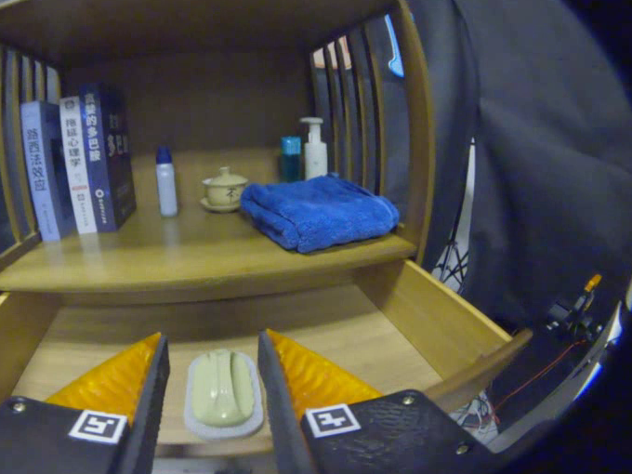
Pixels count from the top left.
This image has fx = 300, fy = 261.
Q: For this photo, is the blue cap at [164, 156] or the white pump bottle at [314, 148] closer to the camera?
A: blue cap
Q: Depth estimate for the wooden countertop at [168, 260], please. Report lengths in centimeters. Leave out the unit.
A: 31.0
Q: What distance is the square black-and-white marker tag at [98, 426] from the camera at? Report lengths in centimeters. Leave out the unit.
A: 5.0
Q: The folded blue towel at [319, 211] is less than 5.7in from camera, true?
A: no
